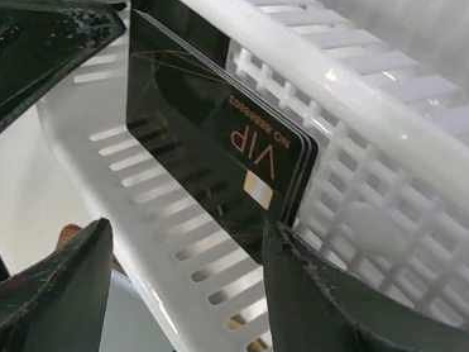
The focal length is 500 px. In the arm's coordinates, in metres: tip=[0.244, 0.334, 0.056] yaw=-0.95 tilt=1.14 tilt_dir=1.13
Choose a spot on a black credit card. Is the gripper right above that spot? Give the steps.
Black credit card: at (213, 127)
Where the gripper would land: (241, 226)
Error right in the picture ≈ -0.001 m
Error up in the picture ≈ 0.033 m
Picture right, in the arm's axes = (cos(yaw), sin(yaw)) = (cos(-0.95), sin(-0.95)) = (0.582, -0.813)
Picture up, in the arm's axes = (-sin(yaw), cos(yaw)) = (0.813, 0.582)
Move = error right * picture right + error up * picture up = -0.001 * (0.582, -0.813) + 0.033 * (0.813, 0.582) = (0.026, 0.020) m
Goal = tip + move = (0.244, 0.334) + (0.026, 0.020) = (0.270, 0.354) m
Distance to move = sqrt(0.026^2 + 0.020^2) = 0.033 m
Lined up (within 0.02 m)? 0.033 >= 0.02, so no
